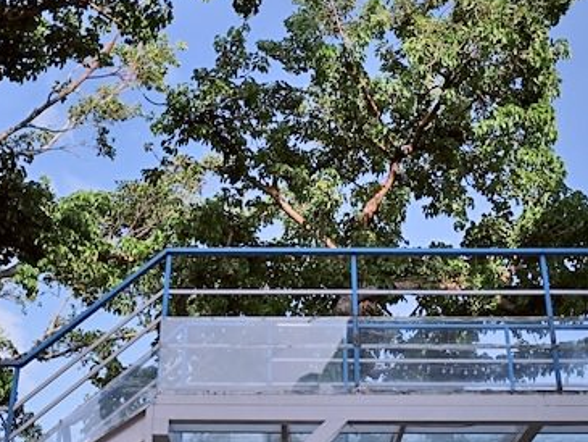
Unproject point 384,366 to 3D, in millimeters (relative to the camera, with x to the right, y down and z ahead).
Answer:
(587, 948, 5890)

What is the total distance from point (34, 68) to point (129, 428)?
6358mm

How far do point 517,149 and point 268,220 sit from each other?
114 inches

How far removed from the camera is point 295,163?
10691mm

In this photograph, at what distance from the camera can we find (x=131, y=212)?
42.9 feet

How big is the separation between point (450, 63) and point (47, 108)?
18.8 feet

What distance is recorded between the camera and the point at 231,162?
1069 centimetres

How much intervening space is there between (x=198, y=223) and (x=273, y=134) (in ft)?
4.59

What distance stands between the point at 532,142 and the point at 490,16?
1524mm

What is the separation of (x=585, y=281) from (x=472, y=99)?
7.97 ft

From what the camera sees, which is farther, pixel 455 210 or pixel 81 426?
pixel 455 210

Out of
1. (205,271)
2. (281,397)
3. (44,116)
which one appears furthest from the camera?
(44,116)

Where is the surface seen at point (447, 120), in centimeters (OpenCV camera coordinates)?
(173, -113, 1042)

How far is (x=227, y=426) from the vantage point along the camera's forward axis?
5.80 meters

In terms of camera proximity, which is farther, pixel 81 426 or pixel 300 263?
pixel 300 263

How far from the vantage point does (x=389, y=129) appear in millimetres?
10474

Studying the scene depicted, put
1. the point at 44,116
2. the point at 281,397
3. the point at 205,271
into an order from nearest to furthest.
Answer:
the point at 281,397
the point at 205,271
the point at 44,116

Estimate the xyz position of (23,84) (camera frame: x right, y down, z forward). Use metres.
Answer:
(-3.25, -1.63, 10.99)

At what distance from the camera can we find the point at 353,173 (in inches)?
427

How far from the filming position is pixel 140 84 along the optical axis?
1434cm

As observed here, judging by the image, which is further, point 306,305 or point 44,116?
point 44,116

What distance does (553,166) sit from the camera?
10.2 m

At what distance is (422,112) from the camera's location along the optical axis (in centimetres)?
1050
